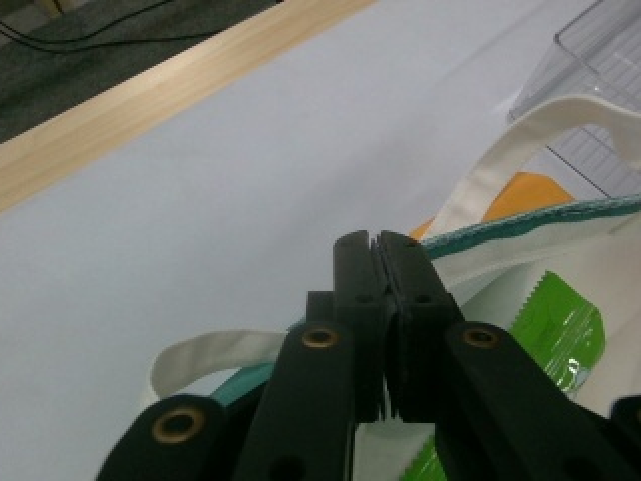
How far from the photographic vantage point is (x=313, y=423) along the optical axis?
0.181 ft

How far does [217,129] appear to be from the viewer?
0.325 metres

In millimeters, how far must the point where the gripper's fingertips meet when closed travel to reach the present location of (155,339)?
192

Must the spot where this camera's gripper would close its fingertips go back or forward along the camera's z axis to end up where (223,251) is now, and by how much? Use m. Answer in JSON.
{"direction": "forward", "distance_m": 0.174}

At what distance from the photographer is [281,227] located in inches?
11.65

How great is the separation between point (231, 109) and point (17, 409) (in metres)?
0.237

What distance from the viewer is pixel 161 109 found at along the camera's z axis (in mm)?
352

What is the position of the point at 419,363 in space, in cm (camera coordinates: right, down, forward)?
(1.8, 2.3, 8.0)

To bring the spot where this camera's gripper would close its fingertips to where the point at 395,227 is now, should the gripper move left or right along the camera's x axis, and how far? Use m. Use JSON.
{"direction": "right", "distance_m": 0.040}

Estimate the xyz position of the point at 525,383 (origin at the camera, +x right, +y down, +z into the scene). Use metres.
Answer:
(0.029, 0.020, 0.061)

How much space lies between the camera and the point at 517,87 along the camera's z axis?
36.8 centimetres

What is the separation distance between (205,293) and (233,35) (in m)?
0.251

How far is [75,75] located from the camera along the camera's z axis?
1180 mm

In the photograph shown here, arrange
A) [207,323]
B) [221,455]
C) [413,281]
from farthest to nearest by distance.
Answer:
[207,323]
[413,281]
[221,455]

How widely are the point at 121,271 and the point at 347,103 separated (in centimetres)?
20.8

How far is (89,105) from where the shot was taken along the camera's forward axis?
0.348m

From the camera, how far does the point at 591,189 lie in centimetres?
32.4

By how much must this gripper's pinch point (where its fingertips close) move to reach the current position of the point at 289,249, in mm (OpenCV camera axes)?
(-33, 0, 178)

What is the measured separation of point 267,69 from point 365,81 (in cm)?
8.1

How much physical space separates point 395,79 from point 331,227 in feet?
0.495

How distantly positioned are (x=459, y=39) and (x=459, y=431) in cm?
39.5

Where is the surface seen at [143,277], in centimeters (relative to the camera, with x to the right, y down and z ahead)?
(-11.2, 2.3, 27.5)

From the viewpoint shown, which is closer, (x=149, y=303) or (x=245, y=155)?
(x=149, y=303)

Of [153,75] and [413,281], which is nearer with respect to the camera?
[413,281]

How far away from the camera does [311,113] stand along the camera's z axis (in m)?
0.338

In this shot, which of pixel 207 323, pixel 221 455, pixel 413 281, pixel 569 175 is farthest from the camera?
pixel 569 175

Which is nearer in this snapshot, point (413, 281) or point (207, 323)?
point (413, 281)
